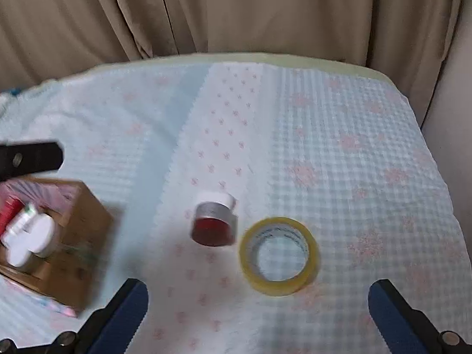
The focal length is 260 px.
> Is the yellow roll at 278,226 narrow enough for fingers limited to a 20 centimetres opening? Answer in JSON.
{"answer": true}
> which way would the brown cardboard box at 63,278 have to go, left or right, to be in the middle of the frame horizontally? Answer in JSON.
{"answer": "right"}
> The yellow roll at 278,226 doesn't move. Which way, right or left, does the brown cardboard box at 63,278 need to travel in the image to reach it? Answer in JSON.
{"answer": "right"}
